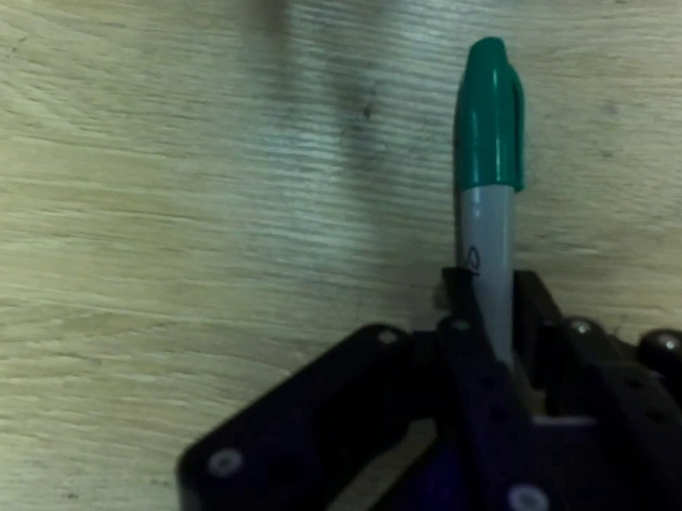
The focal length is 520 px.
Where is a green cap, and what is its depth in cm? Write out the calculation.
Position in the image: (490, 94)
Opposite edges: (489, 37), (489, 184)
Size in pixels = 184 - 37 = 147 px
True size ≈ 5.0 cm
Depth = focal length * true size / size in pixels = 520 * 5.0 / 147 = 17.7 cm
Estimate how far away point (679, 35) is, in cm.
19.4
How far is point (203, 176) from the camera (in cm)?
18.5
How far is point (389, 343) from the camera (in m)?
0.117
